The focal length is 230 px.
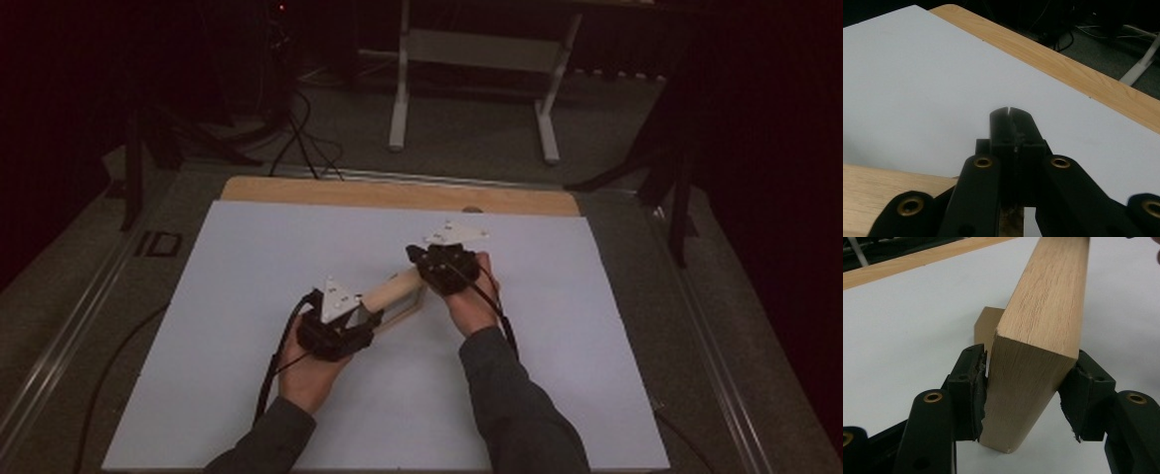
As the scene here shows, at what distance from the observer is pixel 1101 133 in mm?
272

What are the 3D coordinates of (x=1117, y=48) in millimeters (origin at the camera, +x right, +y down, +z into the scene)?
(830, -506, 1651)

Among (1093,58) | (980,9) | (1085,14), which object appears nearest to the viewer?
(980,9)

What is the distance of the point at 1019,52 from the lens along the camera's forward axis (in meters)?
0.410

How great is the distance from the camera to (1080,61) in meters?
1.493

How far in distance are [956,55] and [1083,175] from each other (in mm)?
320

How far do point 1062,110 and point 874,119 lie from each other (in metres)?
0.229

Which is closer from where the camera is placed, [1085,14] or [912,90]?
[912,90]

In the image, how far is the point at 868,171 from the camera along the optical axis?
0.077 metres

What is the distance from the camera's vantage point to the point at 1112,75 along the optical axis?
4.668 ft

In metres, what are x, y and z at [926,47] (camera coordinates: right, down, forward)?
(-0.124, -0.118, 0.360)

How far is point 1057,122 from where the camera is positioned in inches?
10.89

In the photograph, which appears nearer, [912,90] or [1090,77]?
[912,90]

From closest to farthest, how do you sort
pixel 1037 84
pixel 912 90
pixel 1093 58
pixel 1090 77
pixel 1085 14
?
pixel 912 90 → pixel 1037 84 → pixel 1090 77 → pixel 1093 58 → pixel 1085 14

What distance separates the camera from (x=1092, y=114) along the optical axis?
11.47 inches

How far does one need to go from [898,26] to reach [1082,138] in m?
0.367

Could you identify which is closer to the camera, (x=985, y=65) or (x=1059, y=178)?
(x=1059, y=178)

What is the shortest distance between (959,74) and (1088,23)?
183.2 cm

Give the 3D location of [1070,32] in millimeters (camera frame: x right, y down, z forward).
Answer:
(512, -642, 1700)

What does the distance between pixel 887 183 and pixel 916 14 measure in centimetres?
44.5

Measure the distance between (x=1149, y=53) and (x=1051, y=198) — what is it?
1.677m

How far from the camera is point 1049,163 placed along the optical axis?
7.3 centimetres

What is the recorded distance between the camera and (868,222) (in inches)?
2.57
